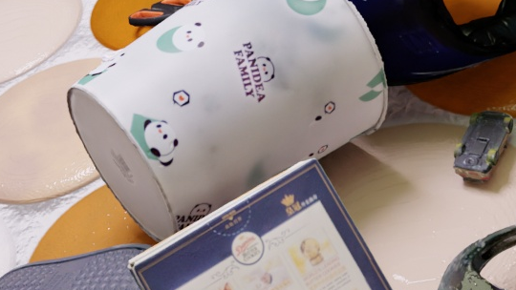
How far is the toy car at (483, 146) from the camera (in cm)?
89.0
